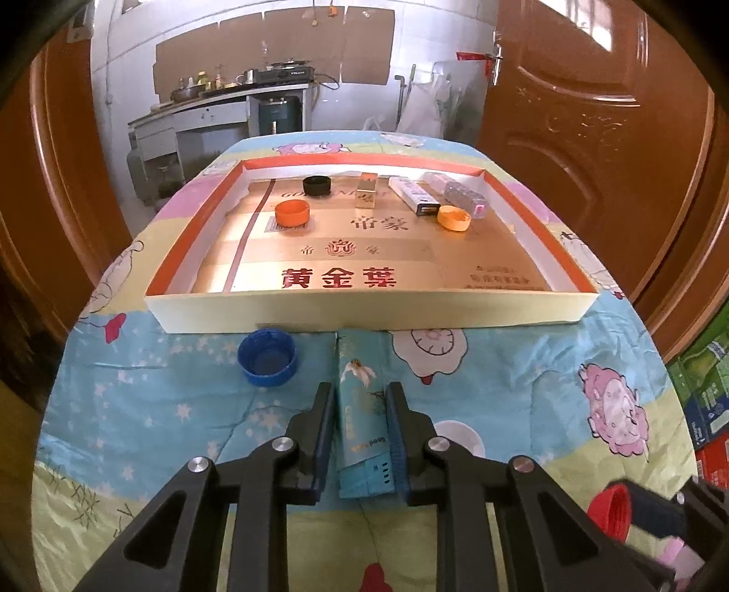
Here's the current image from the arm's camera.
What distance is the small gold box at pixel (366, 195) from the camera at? 23.6 centimeters
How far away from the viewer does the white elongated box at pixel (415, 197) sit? 24.7 centimeters
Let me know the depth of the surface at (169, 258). 14.7 centimeters
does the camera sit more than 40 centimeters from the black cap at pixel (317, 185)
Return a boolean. false
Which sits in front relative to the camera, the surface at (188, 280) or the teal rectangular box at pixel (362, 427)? the teal rectangular box at pixel (362, 427)
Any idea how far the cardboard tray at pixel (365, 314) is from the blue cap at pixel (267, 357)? 5.5 centimeters
